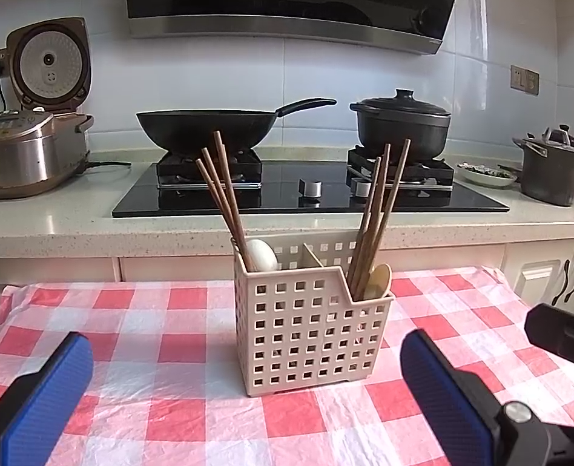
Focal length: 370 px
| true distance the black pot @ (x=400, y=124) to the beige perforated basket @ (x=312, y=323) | 587 mm |
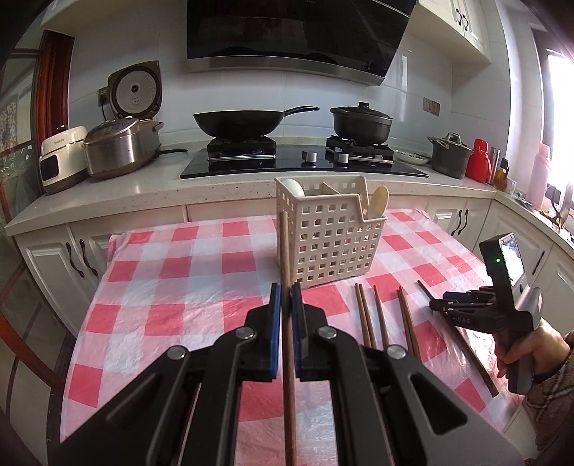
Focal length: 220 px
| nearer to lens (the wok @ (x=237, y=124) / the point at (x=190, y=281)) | The point at (x=190, y=281) |
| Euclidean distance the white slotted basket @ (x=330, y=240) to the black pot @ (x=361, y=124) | 592 mm |
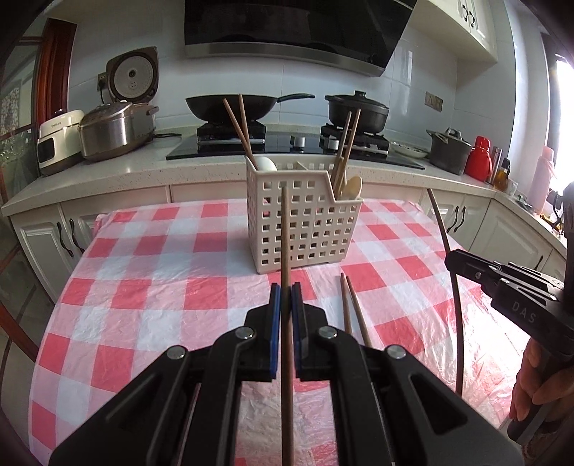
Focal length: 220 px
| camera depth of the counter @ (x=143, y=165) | 435 mm |
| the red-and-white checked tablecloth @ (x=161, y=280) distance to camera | 278 mm |
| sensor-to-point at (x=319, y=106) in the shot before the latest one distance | 952 mm |
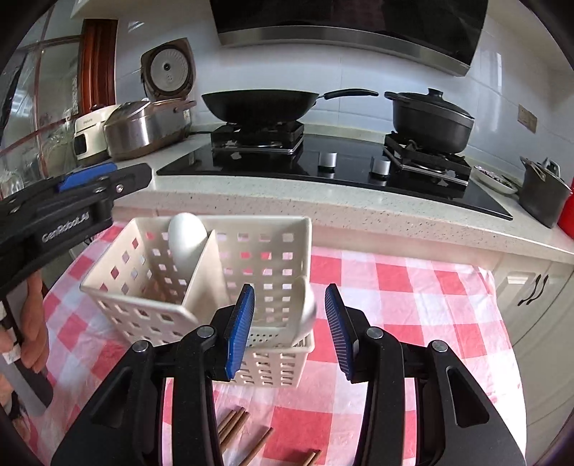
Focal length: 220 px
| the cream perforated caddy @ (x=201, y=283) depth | 133 mm |
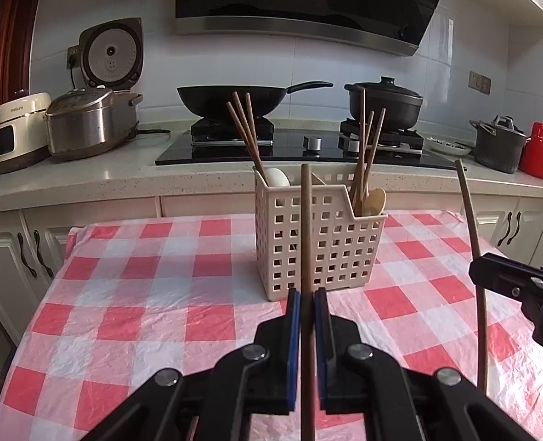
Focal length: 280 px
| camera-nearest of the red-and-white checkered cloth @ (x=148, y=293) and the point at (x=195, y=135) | The red-and-white checkered cloth @ (x=148, y=293) |
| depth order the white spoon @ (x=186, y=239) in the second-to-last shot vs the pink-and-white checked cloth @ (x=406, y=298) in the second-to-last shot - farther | The pink-and-white checked cloth |
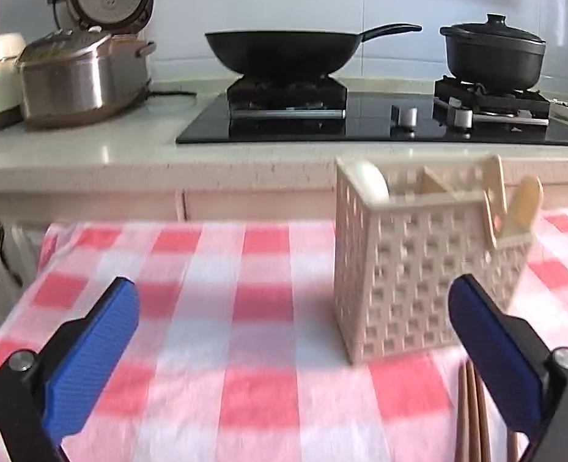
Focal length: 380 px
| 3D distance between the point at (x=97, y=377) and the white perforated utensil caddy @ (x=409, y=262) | 203 mm |
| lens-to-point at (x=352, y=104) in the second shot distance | 976 mm |
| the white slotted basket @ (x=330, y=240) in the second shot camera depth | 289 mm |
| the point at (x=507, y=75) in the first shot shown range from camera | 1177 mm |
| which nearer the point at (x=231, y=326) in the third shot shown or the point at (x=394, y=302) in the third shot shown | The point at (x=231, y=326) in the third shot shown |
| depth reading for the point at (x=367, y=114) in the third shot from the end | 717 mm |
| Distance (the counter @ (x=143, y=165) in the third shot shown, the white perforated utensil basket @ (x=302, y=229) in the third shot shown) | 425 mm |
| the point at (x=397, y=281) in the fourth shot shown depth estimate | 305 mm |
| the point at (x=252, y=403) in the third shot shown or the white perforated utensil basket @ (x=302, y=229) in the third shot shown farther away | The white perforated utensil basket @ (x=302, y=229) in the third shot shown |
